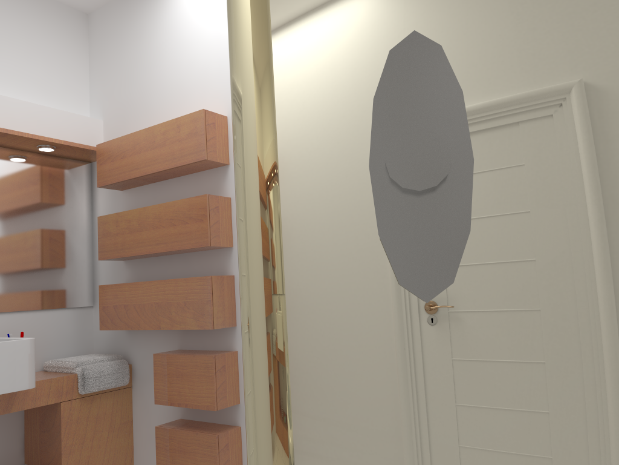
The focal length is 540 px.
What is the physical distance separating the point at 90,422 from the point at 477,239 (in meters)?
2.99

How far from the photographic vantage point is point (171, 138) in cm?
267

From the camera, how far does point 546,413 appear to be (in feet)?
0.66

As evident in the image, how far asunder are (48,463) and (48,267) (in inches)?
40.6

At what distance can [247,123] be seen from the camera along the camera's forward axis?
219mm

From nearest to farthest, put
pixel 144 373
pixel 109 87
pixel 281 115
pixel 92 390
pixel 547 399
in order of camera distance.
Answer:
1. pixel 547 399
2. pixel 281 115
3. pixel 92 390
4. pixel 144 373
5. pixel 109 87

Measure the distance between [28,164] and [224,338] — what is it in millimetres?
1521

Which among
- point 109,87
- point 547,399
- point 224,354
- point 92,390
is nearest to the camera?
point 547,399

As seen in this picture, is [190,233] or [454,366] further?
[190,233]

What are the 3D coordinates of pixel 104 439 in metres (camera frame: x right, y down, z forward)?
(-1.08, 1.09, 2.83)

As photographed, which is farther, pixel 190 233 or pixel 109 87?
pixel 109 87

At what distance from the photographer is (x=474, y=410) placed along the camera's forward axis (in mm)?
207

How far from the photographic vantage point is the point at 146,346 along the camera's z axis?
116 inches

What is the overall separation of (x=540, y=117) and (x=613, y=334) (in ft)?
0.29

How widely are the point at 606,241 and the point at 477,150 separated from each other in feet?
0.19

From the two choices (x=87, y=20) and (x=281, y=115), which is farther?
(x=87, y=20)

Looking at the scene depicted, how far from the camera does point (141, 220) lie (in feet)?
9.08

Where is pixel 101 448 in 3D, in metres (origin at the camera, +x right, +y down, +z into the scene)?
(-1.09, 1.13, 2.81)

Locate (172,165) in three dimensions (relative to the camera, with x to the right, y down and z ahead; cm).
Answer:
(-68, -33, 265)

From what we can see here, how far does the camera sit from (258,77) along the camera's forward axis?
22 cm

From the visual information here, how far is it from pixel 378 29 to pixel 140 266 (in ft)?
9.72

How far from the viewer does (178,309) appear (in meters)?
2.58

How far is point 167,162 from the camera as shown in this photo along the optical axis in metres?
2.68
